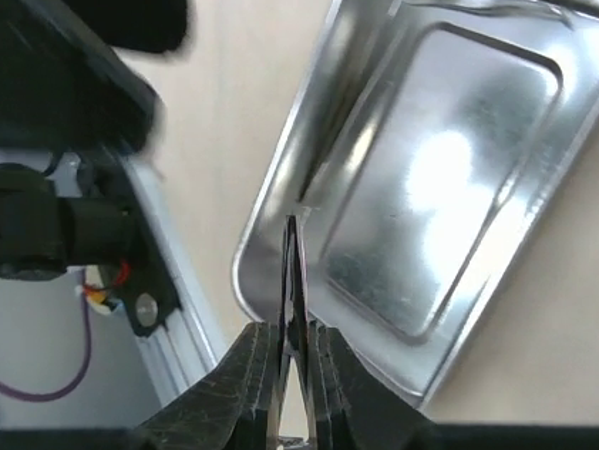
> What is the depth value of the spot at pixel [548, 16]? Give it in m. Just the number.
0.282
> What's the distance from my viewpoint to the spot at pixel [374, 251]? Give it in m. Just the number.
0.347
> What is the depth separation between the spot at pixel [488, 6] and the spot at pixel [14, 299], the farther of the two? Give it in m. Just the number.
0.397
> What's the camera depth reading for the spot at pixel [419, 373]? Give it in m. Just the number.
0.324
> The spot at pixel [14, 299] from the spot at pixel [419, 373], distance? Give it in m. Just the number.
0.572
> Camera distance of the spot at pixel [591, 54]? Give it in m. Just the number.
0.268
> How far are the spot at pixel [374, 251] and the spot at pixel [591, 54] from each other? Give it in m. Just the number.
0.154
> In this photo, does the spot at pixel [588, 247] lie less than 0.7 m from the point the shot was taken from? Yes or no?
Yes
